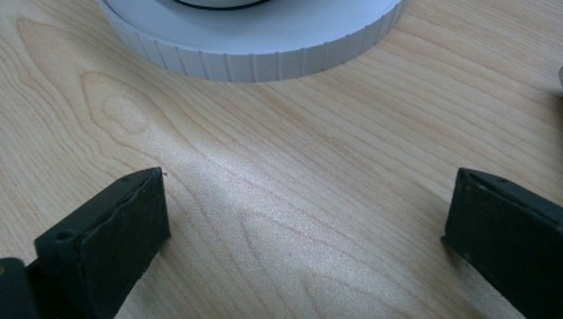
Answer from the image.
Q: how far pixel (101, 174) from pixel (102, 110)
Measure in cm.
A: about 3.0 cm
Q: Work out which of pixel (101, 174) and pixel (541, 39) is closer to the camera.
A: pixel (101, 174)
Q: Which is nearest the camera out of pixel (209, 32) and pixel (287, 251)?
A: pixel (287, 251)
Q: What's the depth to pixel (102, 110), in cm?
A: about 11.9 cm
Q: Find the distance between pixel (194, 290) and the camera. Measure in cm.
A: about 8.8 cm
Q: In this photo, does pixel (332, 87) lie less than 5 cm from the point the shot was taken from? Reply YES or NO.
A: NO
Q: Straight-line distance, pixel (209, 32) to pixel (287, 251), in cm?
A: about 9.5 cm
